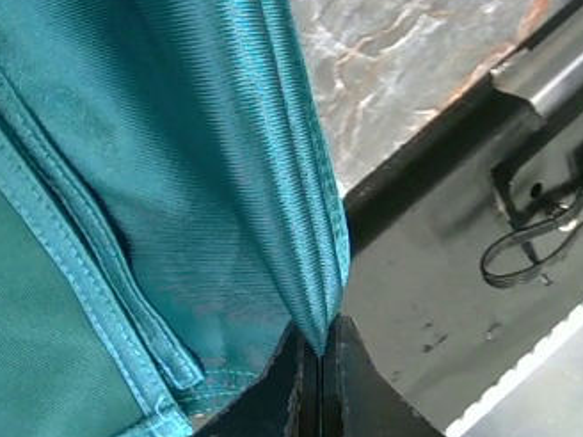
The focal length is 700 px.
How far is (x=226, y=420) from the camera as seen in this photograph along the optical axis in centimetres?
9.1

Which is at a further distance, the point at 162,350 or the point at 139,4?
the point at 162,350

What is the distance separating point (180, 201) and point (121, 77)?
3.3cm

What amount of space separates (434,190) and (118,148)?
113 mm

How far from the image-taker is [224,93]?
0.143 meters

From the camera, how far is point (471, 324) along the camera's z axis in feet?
0.912

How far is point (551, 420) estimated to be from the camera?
1.137 feet

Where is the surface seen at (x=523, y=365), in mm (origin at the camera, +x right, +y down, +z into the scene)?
(106, 67, 309)

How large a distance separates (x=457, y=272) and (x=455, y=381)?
5.6 cm

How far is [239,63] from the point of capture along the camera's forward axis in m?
0.139

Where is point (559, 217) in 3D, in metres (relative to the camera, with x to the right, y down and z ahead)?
(0.101, 0.000, 0.257)

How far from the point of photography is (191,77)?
0.485ft

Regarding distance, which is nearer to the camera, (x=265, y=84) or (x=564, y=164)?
(x=265, y=84)

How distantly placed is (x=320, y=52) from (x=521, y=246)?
0.119m

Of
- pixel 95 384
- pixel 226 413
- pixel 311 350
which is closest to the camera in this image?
pixel 226 413

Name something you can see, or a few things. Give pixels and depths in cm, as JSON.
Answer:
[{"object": "cloth", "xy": [20, 137], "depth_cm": 16.8}]

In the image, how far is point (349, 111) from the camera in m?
0.211

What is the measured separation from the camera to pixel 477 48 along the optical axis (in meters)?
0.222
